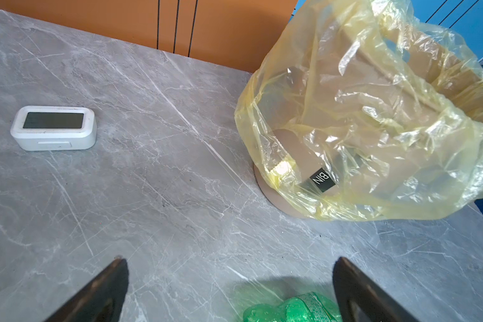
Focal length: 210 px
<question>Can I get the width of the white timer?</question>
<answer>~5.8 centimetres.</answer>
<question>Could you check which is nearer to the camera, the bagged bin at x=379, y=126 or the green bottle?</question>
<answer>The bagged bin.</answer>
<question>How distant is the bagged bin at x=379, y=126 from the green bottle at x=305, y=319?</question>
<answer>~20.2 centimetres.</answer>
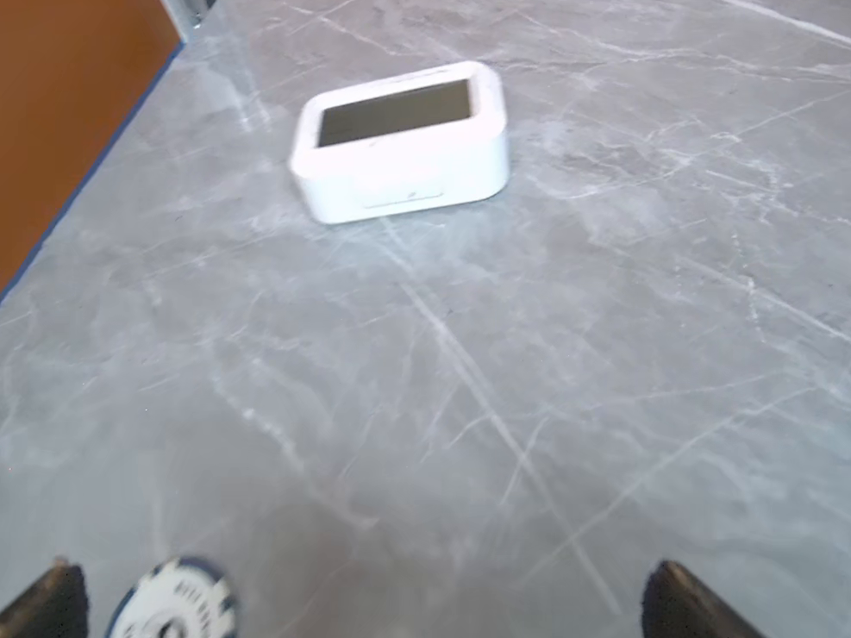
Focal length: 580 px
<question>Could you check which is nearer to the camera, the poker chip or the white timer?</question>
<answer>The poker chip.</answer>
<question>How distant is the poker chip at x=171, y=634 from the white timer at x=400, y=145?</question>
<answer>~16.8 centimetres.</answer>
